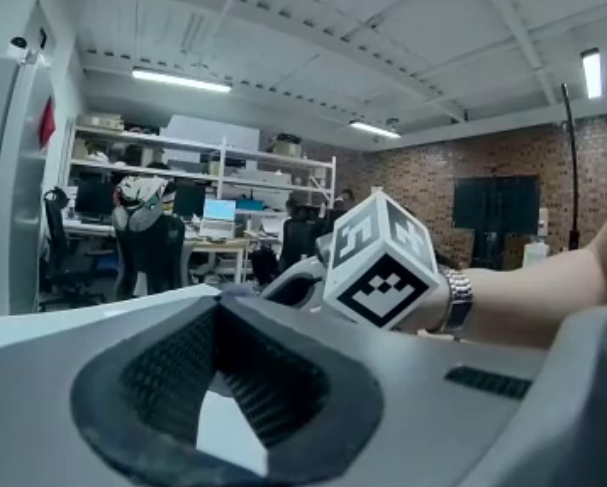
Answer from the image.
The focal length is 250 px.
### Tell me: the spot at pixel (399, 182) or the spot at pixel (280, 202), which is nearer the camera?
The nearer one is the spot at pixel (280, 202).

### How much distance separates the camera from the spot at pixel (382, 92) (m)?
Maybe 3.48 m.

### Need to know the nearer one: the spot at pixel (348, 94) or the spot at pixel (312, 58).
That would be the spot at pixel (312, 58).

